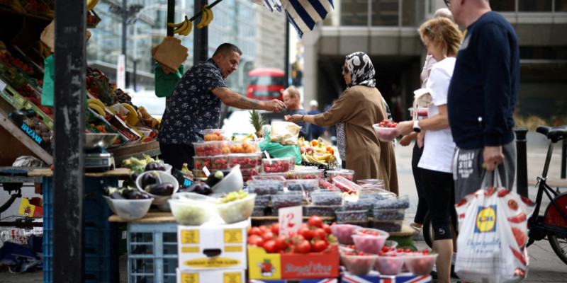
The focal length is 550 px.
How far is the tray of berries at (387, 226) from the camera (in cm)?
388.3
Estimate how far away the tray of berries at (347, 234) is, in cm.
375.6
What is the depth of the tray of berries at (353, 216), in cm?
387.9
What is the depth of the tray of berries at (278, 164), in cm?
519.5
